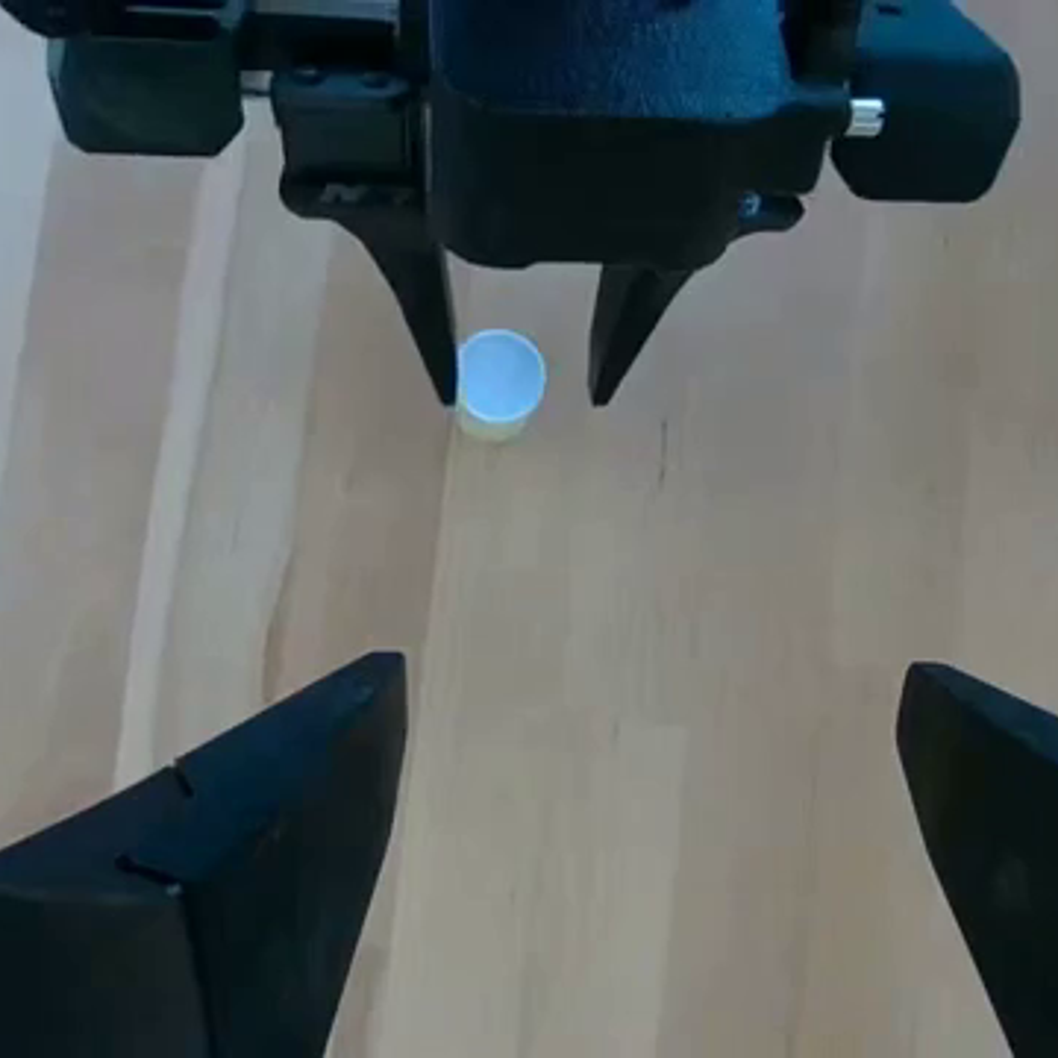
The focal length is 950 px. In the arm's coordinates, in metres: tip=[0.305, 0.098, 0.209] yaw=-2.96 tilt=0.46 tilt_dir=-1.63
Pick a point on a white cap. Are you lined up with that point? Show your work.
White cap: at (498, 357)
Going straight down, the gripper lands at: (524, 657)
Gap right in the image ≈ -0.013 m
Gap up in the image ≈ 0.087 m
Image right, in the arm's axes = (cos(yaw), sin(yaw)) = (cos(-2.96), sin(-2.96)) = (-0.984, -0.181)
Image up, in the arm's axes = (-sin(yaw), cos(yaw)) = (0.181, -0.984)
Move = gap right · image right + gap up · image up = -0.013 · (-0.984, -0.181) + 0.087 · (0.181, -0.984) = (0.029, -0.083) m
Goal = tip + move = (0.305, 0.098) + (0.029, -0.083) = (0.334, 0.015) m
Length of the move = √(0.029² + (-0.083)²) = 0.088 m
Lined up (within 0.02 m)? 0.088 ≥ 0.02, so no
